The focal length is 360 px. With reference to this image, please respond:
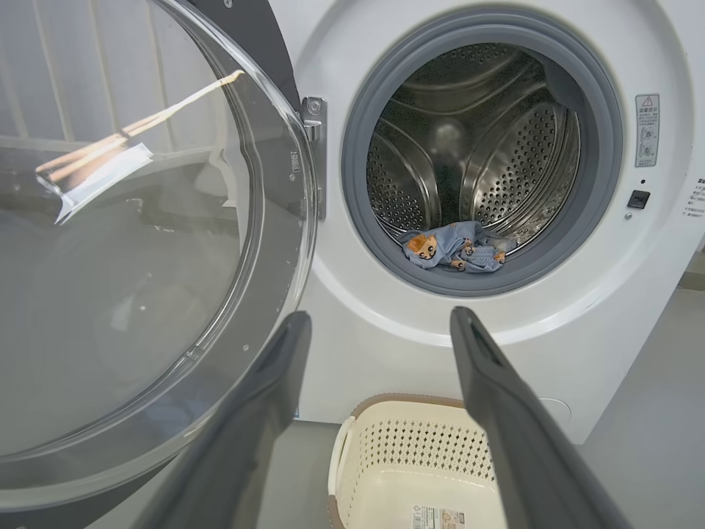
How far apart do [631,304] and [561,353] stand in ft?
0.36

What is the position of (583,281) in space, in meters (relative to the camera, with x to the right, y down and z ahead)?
(0.298, 0.023, 0.435)

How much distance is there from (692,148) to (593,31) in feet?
0.54

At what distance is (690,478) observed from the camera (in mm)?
520

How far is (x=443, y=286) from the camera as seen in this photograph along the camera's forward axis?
46.7 centimetres

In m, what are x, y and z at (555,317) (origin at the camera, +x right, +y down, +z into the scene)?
(0.273, 0.072, 0.459)

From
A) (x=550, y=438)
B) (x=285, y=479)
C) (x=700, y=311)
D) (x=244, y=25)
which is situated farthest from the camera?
(x=700, y=311)

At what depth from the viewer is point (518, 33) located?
31.2 cm

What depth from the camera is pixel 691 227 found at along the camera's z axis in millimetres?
367

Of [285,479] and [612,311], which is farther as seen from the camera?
[285,479]

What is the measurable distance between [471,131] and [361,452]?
56.7 cm

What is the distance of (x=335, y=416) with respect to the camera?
588mm

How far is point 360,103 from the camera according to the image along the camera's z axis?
0.36 metres

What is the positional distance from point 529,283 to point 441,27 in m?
0.32

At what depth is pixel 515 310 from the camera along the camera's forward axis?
47.0 centimetres

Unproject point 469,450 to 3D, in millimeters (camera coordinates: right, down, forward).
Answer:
(175, 279, 525)

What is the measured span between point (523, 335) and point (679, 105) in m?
0.32

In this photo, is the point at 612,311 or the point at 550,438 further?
the point at 612,311

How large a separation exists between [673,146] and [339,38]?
36.8cm

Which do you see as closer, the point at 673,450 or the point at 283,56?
the point at 283,56

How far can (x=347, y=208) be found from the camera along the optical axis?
425 millimetres

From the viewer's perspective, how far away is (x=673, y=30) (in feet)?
0.93

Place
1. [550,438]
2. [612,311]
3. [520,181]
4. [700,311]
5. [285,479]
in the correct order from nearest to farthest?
[550,438], [612,311], [285,479], [520,181], [700,311]
